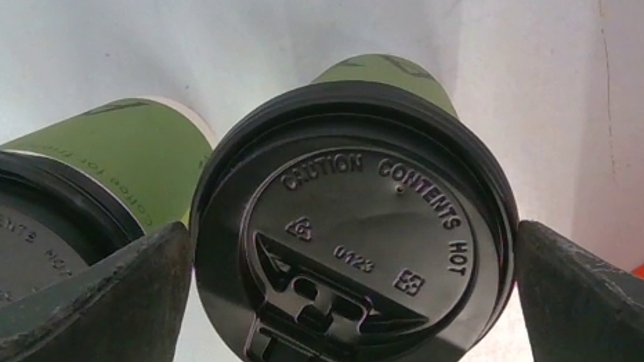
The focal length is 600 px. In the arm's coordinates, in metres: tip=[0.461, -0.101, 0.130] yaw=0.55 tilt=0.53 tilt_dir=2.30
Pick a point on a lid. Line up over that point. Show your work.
Lid: at (353, 202)
Spot straight below the gripper: (352, 233)
Gap right in the picture ≈ 0.001 m
Gap up in the picture ≈ 0.011 m
Picture right, in the arm's axes = (cos(yaw), sin(yaw)) = (cos(0.55), sin(0.55)) = (0.853, 0.523)
Picture up, in the arm's axes = (-sin(yaw), cos(yaw)) = (-0.523, 0.853)
Move = gap right · picture right + gap up · picture up = 0.001 · (0.853, 0.523) + 0.011 · (-0.523, 0.853) = (-0.005, 0.010) m
Target = tip + move = (0.461, -0.101) + (-0.005, 0.010) = (0.456, -0.091) m
Length of the move = √((-0.005)² + 0.010²) = 0.011 m
Lined up before moving (within 0.02 m)? 0.011 < 0.02, so yes
